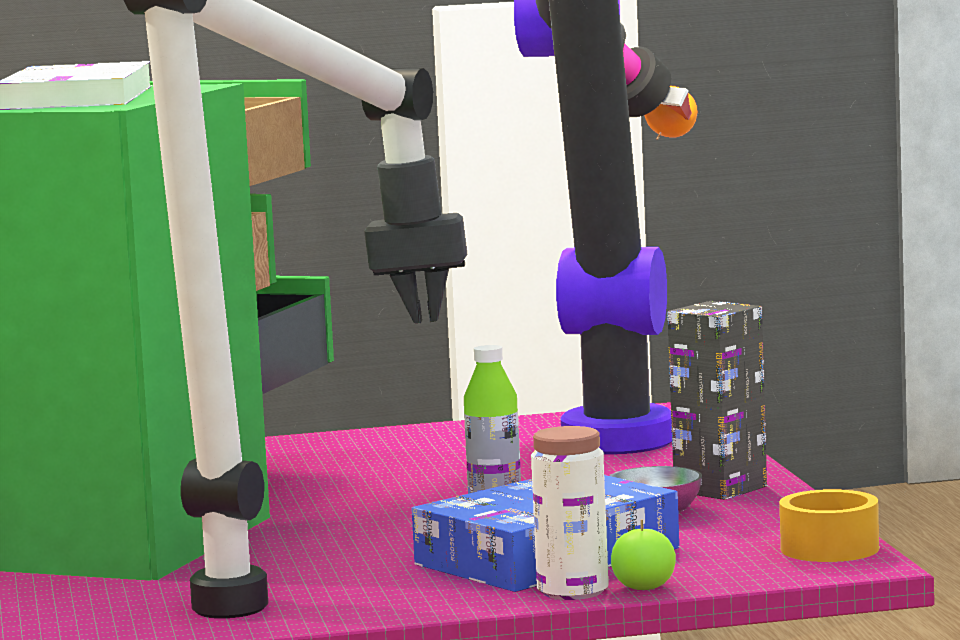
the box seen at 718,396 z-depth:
2.97 meters
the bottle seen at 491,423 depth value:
2.97 meters
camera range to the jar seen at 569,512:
2.61 meters
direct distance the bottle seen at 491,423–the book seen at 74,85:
0.56 meters
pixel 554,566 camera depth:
2.63 meters
